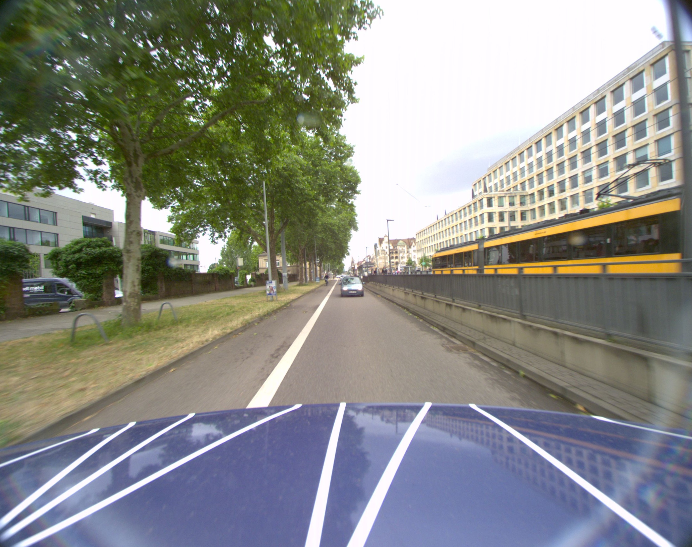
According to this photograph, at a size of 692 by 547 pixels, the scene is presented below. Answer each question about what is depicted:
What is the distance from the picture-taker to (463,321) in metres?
6.35

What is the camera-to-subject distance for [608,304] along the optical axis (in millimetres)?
3003

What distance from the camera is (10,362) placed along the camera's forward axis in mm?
5201

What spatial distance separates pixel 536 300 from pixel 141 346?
27.5 feet

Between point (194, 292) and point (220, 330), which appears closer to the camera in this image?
point (220, 330)

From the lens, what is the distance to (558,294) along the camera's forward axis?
3.69 meters

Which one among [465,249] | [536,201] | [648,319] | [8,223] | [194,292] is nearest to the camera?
[648,319]

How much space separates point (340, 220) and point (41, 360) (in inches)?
1283

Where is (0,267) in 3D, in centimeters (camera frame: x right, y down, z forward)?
(-1509, -27, 1083)

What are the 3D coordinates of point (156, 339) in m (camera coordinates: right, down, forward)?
(-5.00, 1.74, 6.57)

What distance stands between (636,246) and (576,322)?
485 inches

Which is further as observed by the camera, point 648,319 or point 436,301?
point 436,301

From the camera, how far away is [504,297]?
194 inches

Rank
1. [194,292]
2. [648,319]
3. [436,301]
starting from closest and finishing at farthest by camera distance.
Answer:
[648,319] < [436,301] < [194,292]

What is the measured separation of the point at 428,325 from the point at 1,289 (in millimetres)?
17796

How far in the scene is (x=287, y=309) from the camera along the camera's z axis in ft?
41.3

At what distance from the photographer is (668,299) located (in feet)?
8.11

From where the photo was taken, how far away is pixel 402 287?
44.0 ft

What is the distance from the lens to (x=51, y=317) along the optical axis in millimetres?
12609

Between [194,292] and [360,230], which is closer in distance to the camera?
[194,292]

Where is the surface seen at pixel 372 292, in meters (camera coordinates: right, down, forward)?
(2.25, 1.64, 22.01)

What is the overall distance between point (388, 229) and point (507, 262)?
8.21m

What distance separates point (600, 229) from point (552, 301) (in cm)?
1053
